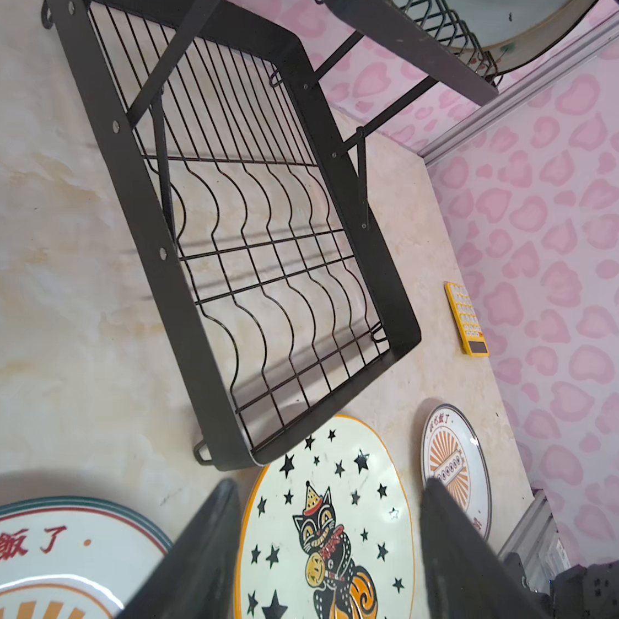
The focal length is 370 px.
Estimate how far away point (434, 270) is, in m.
0.713
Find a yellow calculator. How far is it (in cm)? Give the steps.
Location: (472, 337)
Endpoints: (455, 283), (477, 356)
Size in the image = √((477 - 455)² + (356 - 283)²) = 76 px
True size ≈ 13.9 cm
Depth = focal length · true size / size in the image = 370 · 13.9 / 76 = 67.7 cm
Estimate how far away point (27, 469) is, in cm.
22.0
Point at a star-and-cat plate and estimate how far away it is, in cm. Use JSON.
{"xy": [292, 583], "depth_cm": 30.6}
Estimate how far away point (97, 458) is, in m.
0.246
